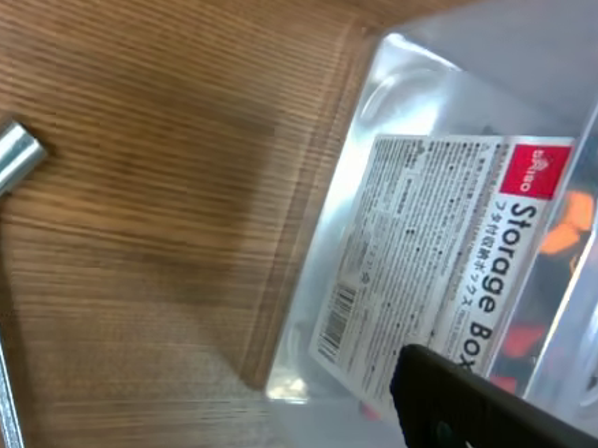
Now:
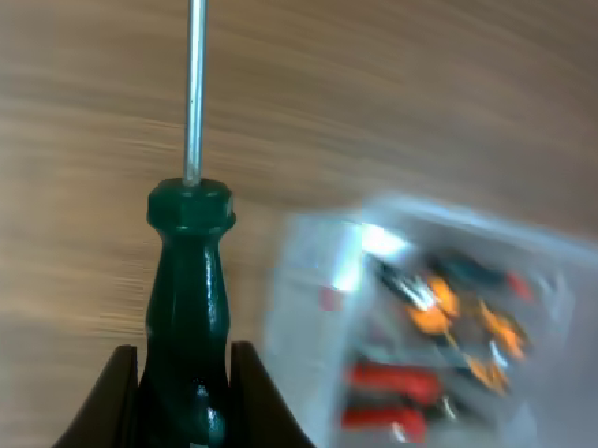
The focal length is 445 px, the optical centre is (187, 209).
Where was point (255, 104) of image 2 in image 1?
out of view
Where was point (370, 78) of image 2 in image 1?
out of view
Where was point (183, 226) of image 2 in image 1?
moved
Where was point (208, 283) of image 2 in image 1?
moved
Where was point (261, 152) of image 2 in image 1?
out of view
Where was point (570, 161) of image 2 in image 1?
out of view
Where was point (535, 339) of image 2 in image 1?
out of view
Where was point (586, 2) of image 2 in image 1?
out of view
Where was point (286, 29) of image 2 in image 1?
out of view
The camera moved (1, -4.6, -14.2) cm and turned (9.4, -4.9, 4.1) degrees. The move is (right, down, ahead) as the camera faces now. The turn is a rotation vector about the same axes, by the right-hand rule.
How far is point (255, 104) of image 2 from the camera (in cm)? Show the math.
Match in image 1: out of view, so can't triangulate
Depth: about 30.4 cm
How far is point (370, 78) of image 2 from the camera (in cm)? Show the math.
Match in image 1: out of view, so can't triangulate
Depth: about 33.0 cm
